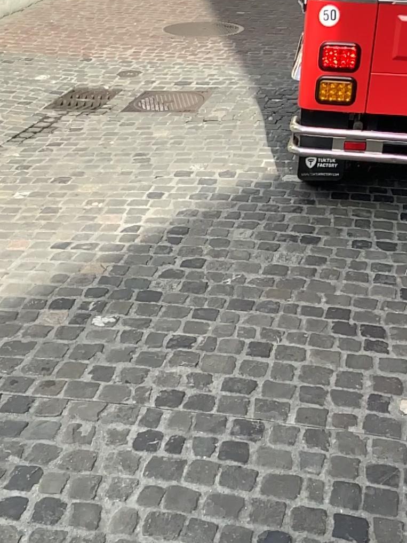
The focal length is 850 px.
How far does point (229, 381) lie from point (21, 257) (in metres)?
1.26

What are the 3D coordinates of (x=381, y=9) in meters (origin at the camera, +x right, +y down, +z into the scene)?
(0.68, -1.01, 3.31)

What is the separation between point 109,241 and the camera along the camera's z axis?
3.54 metres

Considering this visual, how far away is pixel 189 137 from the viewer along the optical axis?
4685mm

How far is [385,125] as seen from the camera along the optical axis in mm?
3507

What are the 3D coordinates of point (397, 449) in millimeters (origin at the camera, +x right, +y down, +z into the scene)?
(524, 481, 2289)

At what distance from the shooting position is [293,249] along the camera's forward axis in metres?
3.42

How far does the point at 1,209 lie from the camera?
398 cm

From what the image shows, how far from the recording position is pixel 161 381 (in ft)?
8.47

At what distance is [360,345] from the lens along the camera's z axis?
277 centimetres

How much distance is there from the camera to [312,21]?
11.3 ft

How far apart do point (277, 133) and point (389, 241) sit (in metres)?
1.28

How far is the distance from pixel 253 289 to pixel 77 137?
7.09 feet

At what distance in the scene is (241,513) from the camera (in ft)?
6.77

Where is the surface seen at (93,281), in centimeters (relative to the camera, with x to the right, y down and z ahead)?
(-42, 4, 321)
